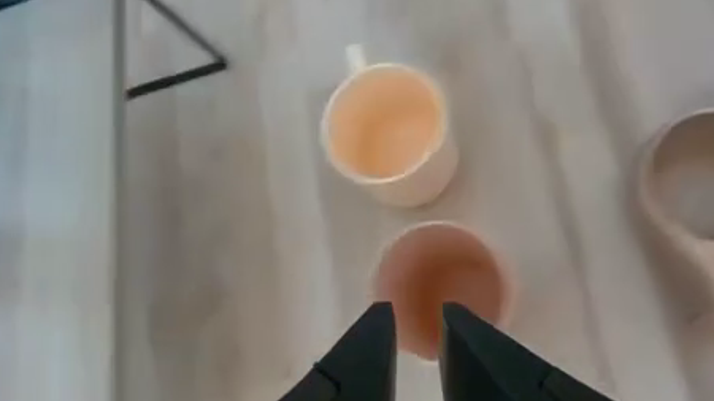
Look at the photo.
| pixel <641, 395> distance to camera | 33 centimetres |
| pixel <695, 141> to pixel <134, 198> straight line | 48 centimetres |
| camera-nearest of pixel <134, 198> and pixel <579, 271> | Pixel <579, 271> |
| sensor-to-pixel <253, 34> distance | 52 centimetres |
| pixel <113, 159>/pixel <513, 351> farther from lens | Pixel <113, 159> |
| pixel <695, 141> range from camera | 33 centimetres |
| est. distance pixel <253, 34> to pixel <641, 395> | 46 centimetres |
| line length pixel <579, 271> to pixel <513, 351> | 32 centimetres |
